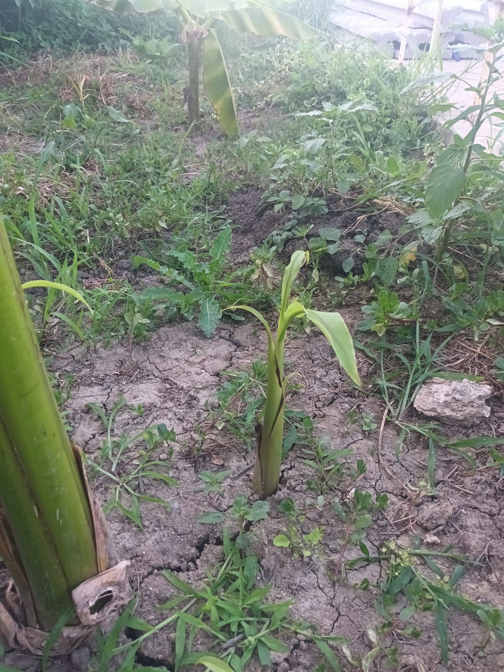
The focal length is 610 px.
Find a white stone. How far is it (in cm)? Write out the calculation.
Pixel: (453, 401)
Opposite edges: (414, 397), (489, 406)
Apparent size = √((489 − 414)² + (406 − 397)²) = 76 px
Physical size ≈ 14.1 cm
Depth = focal length × physical size ÷ apparent size = 610 × 14.1 ÷ 76 = 113.2 cm
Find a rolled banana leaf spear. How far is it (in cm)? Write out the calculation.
Pixel: (278, 377)
Opposite edges: (262, 496), (306, 252)
Apparent size = √((306 − 262)² + (496 − 252)²) = 248 px
Physical size ≈ 37.4 cm
Depth = focal length × physical size ÷ apparent size = 610 × 37.4 ÷ 248 = 92.0 cm
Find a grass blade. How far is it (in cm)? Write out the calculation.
Pixel: (442, 631)
Opposite edges: (438, 600), (445, 664)
Apparent size = √((445 − 438)² + (664 − 600)²) = 64 px
Physical size ≈ 9.1 cm
Depth = focal length × physical size ÷ apparent size = 610 × 9.1 ÷ 64 = 86.7 cm
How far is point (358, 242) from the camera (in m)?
1.494
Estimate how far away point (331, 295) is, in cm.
139.7
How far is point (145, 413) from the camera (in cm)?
116.2
